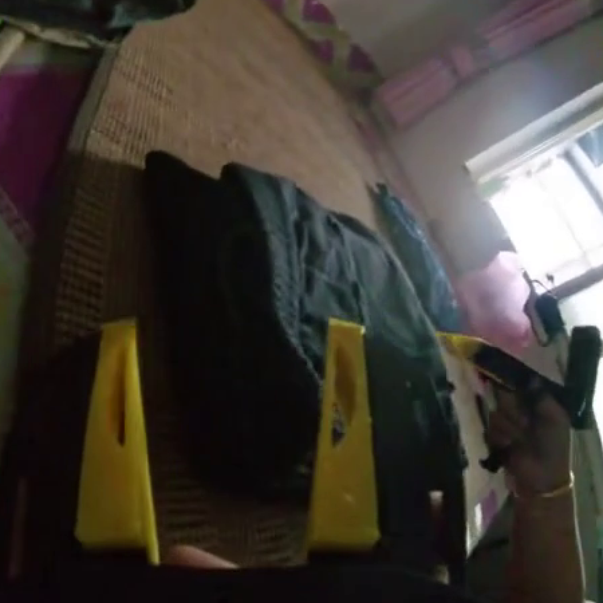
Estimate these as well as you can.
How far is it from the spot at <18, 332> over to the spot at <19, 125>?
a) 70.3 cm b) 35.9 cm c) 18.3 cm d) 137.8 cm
c
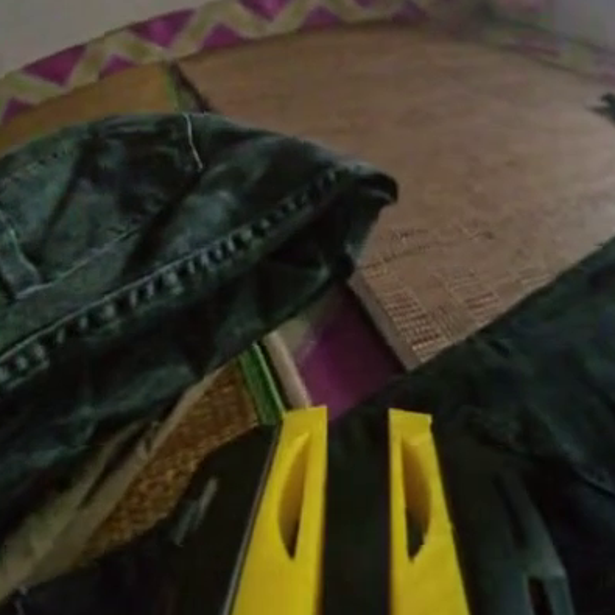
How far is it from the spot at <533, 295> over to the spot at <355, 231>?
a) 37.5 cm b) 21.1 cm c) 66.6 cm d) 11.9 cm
b
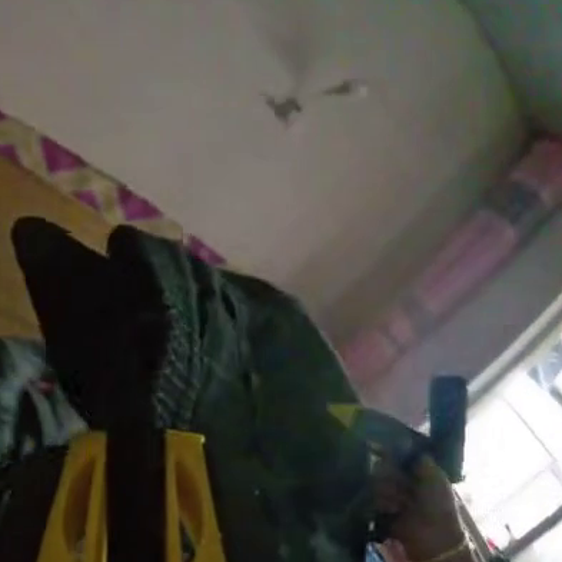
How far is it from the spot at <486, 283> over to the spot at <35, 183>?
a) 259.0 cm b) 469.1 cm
a
